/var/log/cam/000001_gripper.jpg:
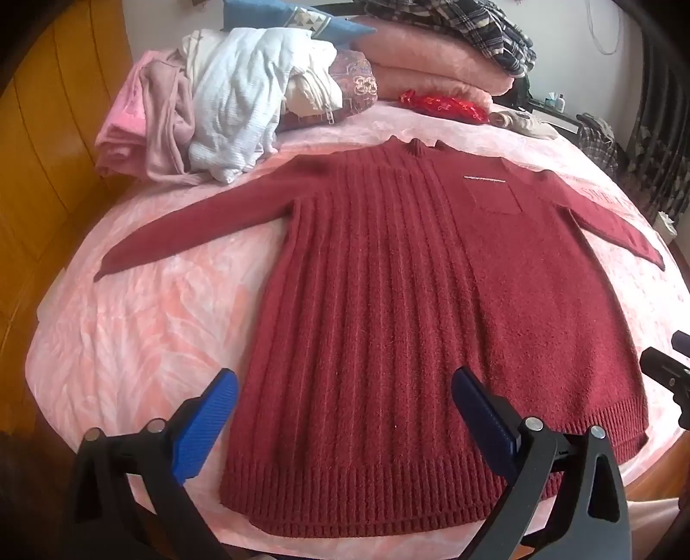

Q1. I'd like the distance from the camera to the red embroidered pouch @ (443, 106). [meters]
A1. 0.636 m.

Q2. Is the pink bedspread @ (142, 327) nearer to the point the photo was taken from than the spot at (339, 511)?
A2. No.

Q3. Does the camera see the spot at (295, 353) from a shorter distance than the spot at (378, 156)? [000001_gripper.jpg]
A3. Yes.

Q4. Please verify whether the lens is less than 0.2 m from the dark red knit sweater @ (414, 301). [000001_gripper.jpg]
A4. No.

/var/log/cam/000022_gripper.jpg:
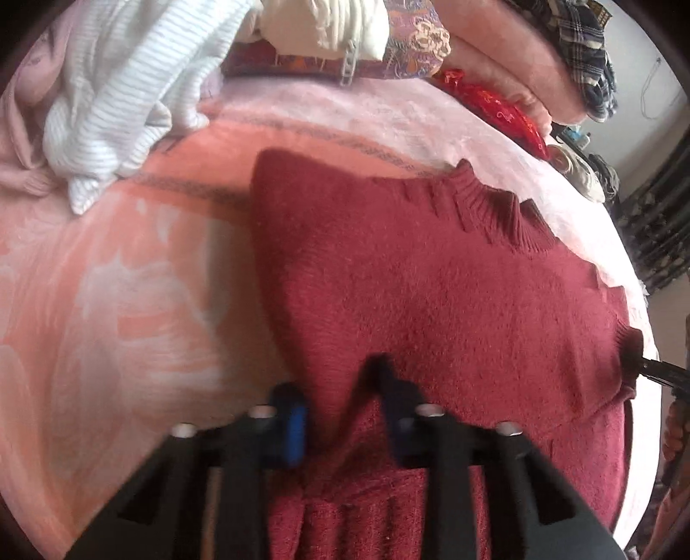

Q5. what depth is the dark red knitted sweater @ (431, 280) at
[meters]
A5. 0.147 m.

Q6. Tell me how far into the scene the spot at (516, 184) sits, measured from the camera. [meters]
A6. 0.294 m.

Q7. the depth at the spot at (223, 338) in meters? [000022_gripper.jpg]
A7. 0.124 m.

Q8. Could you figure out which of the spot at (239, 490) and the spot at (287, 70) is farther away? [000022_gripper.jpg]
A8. The spot at (287, 70).

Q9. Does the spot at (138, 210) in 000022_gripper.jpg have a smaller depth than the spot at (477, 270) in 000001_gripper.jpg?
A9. Yes.

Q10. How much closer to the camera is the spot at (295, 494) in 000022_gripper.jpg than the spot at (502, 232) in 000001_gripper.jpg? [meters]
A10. 0.227 m.

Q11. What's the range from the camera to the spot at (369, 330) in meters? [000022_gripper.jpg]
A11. 0.124 m.

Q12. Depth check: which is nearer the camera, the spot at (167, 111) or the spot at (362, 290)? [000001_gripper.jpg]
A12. The spot at (362, 290).

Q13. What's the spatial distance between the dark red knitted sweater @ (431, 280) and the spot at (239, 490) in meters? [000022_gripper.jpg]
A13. 0.136 m.

